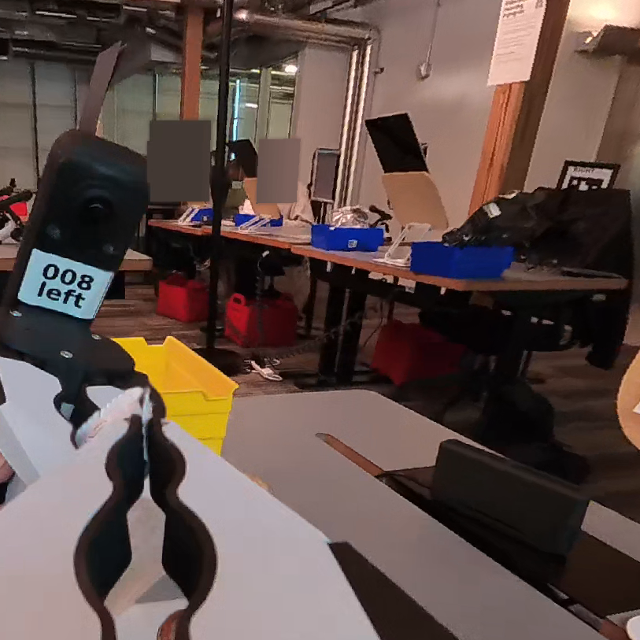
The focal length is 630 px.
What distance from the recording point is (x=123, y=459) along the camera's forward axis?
0.366 ft

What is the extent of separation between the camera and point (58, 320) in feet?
0.960

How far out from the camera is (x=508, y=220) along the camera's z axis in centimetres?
242.9

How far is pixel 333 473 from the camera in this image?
26.08 inches

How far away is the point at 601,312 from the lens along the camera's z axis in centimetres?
314.0

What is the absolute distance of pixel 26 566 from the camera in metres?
0.077

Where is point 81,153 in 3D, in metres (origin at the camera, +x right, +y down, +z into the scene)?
(-0.098, -0.065, 0.262)

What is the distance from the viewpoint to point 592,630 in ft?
1.486

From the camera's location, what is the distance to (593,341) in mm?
3225

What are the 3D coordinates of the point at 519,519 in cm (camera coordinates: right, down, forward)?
(16.0, 17.3, 56.7)

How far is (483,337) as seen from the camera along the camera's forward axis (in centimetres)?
298.9
